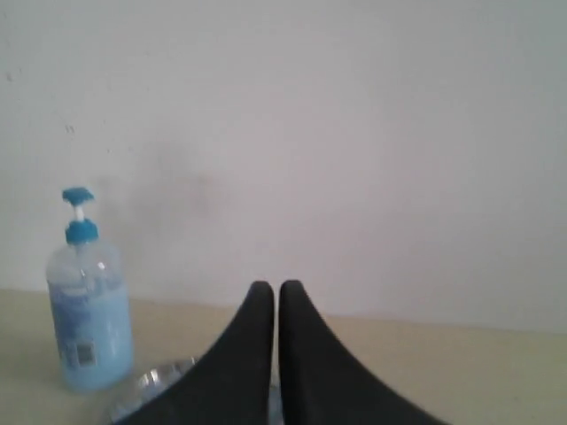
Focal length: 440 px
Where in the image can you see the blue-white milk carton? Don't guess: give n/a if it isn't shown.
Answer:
n/a
